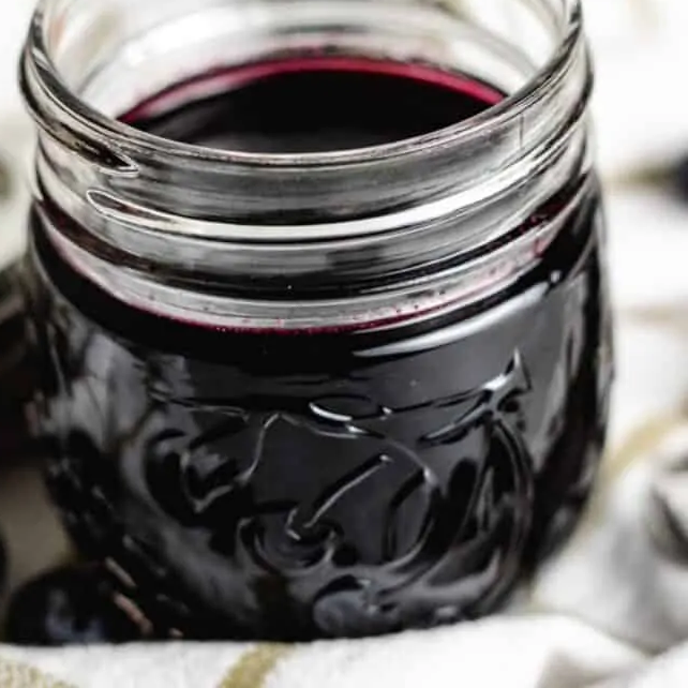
Question: Estimate the camera's range to the glass mason jar at 315,268. Use mm. Leave out the unit.
Answer: 296

Question: Estimate the camera's range to the jar rim at 317,161. Use mm. Leave out the unit.
Answer: 289

Question: Estimate the camera's range to the blueberry at 68,611. Use mm. Leave out the unit.
Answer: 332

Question: Estimate the camera's range to the surface at 641,271. Use mm. Leave out the unit.
Answer: 388

Question: Estimate the camera's range to the surface at 136,151. Use mm. Leave out the unit.
Answer: 296

